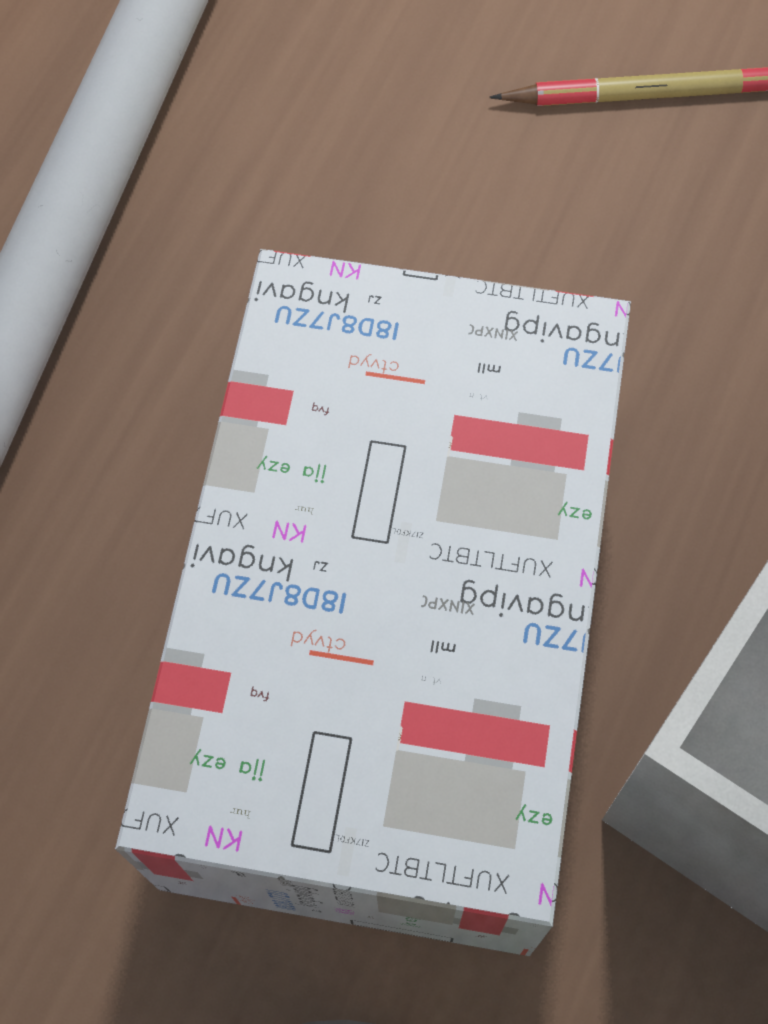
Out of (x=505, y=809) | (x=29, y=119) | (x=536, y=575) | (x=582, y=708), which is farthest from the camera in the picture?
(x=29, y=119)

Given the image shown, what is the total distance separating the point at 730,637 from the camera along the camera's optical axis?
0.322m

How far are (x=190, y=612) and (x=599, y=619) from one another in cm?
12.3

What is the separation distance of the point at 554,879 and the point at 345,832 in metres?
0.046

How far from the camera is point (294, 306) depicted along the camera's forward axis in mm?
370

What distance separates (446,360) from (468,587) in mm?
60

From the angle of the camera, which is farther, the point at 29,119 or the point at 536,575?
the point at 29,119

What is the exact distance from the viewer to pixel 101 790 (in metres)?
0.387

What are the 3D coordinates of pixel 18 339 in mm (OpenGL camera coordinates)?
(-104, 49, -413)

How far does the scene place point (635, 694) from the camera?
0.395m

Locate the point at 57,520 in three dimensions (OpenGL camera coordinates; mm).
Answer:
(-93, -2, -417)

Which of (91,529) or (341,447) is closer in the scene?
(341,447)

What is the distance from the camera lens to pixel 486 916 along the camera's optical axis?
1.032ft

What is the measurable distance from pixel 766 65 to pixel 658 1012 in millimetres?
298

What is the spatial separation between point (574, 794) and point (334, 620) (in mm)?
92

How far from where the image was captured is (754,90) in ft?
1.534

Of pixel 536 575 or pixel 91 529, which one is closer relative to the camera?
pixel 536 575

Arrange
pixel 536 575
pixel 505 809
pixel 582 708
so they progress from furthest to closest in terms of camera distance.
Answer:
pixel 582 708 → pixel 536 575 → pixel 505 809

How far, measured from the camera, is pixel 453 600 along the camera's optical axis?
339 millimetres

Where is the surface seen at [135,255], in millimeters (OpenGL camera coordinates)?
(-77, 79, -451)

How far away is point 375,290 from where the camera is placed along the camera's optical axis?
371 mm

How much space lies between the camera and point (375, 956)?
1.212 ft

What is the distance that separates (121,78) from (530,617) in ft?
0.730
